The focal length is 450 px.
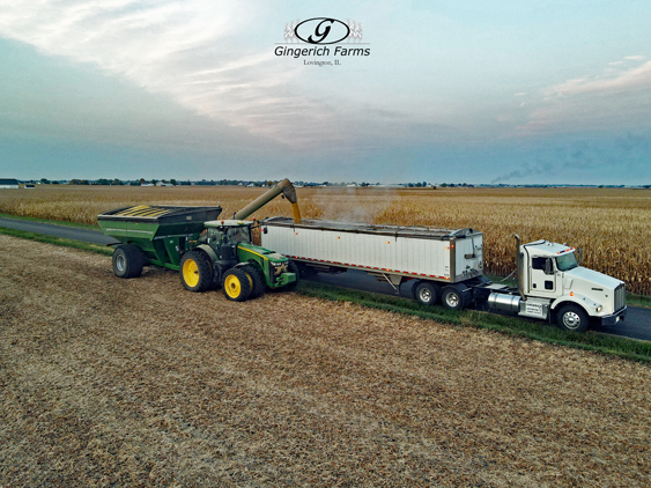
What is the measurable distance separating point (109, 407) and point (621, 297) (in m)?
11.8

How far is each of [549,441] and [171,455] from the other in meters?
5.48

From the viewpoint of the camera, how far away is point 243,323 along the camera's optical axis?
1190cm

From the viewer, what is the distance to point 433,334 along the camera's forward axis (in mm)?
11133

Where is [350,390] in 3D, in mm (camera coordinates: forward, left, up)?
(8088, -462, -2656)

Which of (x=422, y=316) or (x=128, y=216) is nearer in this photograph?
(x=422, y=316)

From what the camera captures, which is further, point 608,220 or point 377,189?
point 608,220

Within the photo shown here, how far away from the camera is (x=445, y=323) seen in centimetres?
1202

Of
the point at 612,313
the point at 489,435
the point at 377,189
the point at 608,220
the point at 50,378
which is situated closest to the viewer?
the point at 489,435

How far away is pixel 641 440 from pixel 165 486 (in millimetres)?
6786

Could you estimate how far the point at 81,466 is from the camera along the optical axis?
19.8 feet

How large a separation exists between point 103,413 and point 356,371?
454cm

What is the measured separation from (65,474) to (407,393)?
17.5 feet

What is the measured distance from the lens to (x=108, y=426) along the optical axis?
6.98m

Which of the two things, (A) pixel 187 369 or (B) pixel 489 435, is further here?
(A) pixel 187 369

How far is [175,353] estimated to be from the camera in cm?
983

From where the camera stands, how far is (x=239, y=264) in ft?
47.4

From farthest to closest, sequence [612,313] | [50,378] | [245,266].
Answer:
[245,266] > [612,313] > [50,378]

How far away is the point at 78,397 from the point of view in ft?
25.9

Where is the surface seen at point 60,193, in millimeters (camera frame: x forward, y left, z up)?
(76408, 45044, 8545)

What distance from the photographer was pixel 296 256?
17.0 metres

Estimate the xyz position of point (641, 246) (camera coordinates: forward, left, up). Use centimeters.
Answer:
(1610, -1149, -11)

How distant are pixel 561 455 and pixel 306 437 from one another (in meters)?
3.61
